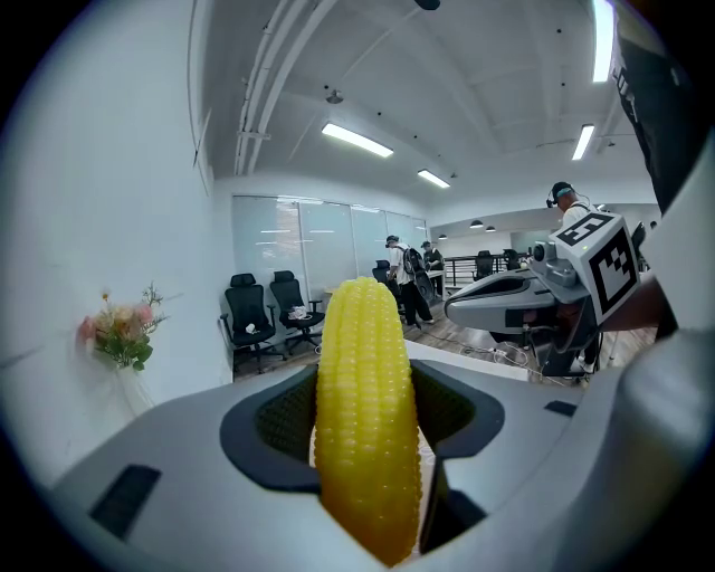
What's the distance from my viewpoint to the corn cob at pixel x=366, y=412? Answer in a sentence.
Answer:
Along the camera's viewing axis, the corn cob at pixel x=366, y=412 is 0.06 meters out.
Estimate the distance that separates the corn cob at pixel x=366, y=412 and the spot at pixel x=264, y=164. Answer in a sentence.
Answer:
Measured point to point, the corn cob at pixel x=366, y=412 and the spot at pixel x=264, y=164 are 3.28 meters apart.
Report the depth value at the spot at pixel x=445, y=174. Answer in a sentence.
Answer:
From the viewpoint of this photo, the spot at pixel x=445, y=174 is 3.87 meters away.
